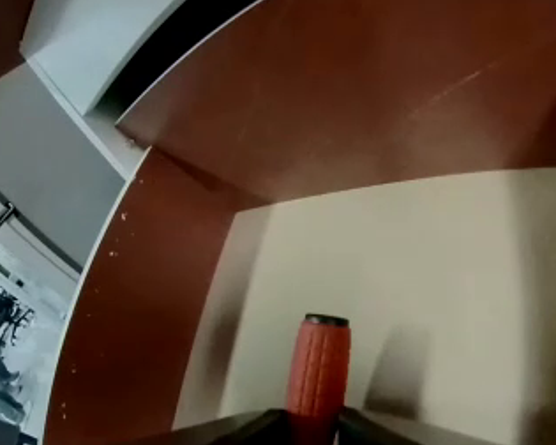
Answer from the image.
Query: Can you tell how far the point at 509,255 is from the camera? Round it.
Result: 11 cm.
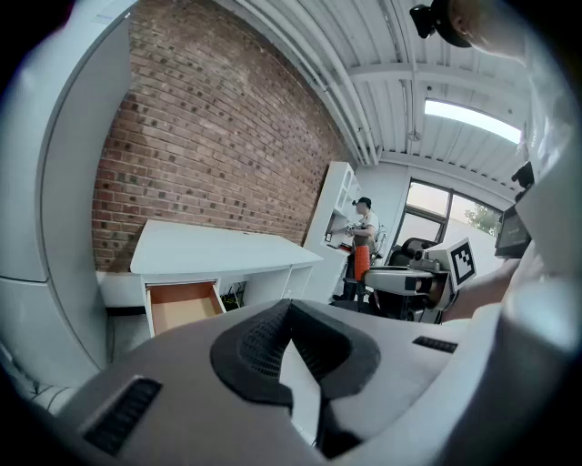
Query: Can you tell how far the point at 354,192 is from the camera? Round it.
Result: 220 cm.
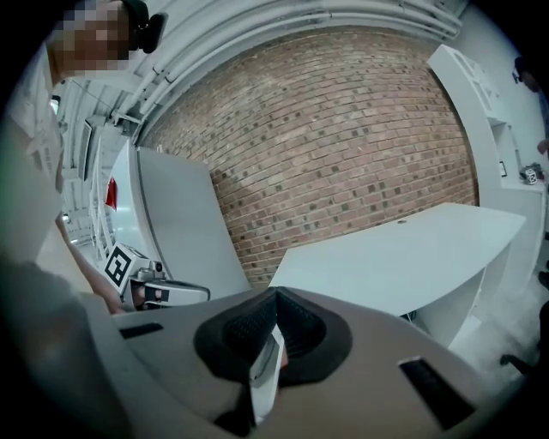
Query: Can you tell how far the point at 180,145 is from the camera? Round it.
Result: 96 cm.
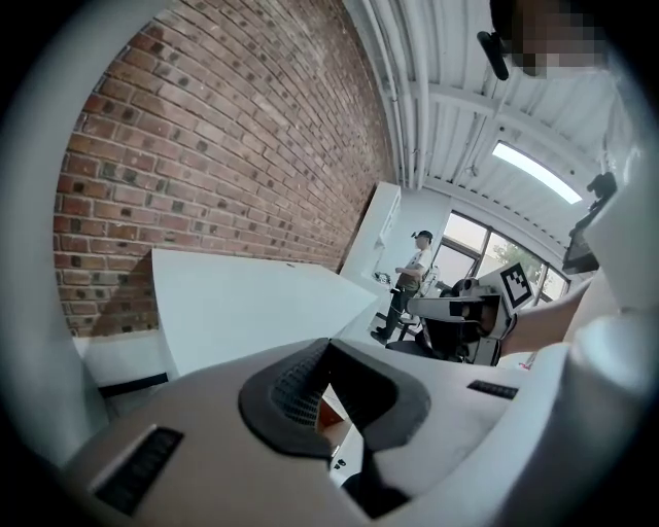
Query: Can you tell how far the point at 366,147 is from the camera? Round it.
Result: 130 cm.
